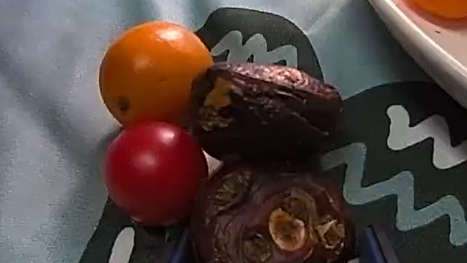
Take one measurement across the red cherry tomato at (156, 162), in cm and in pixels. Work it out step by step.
Actual size ≈ 2.9 cm
Edges: (130, 217), (175, 126)
Size in pixels = √((175 − 130)² + (217 − 126)²) = 102 px
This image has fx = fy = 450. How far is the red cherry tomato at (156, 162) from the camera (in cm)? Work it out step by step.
Depth = focal length × actual size / size in pixels = 450 × 2.9 / 102 = 12.8 cm
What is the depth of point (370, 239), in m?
0.11
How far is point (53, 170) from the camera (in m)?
0.15
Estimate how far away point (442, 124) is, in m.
0.15
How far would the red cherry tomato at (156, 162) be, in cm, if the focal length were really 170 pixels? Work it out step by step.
Depth = focal length × actual size / size in pixels = 170 × 2.9 / 102 = 4.8 cm
